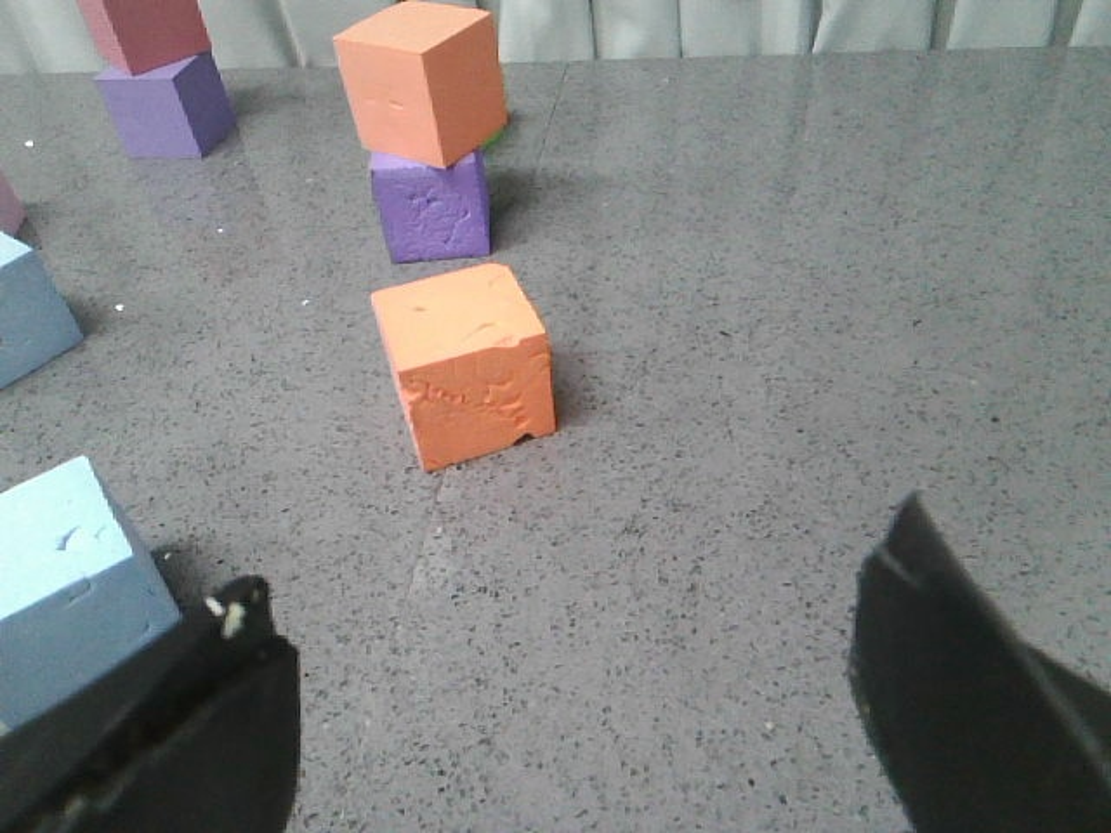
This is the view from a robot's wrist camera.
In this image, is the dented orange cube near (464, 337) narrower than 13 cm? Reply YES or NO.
YES.
